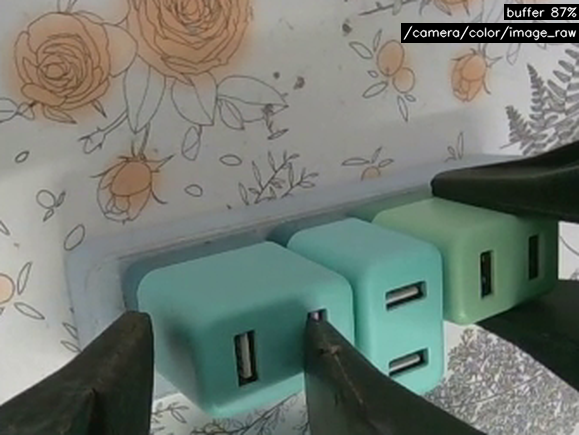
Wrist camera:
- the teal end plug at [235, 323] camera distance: 6 in
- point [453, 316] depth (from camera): 7 in
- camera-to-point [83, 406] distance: 3 in
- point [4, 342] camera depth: 7 in
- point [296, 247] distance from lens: 7 in
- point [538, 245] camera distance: 7 in
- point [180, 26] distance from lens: 8 in
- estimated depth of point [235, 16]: 8 in
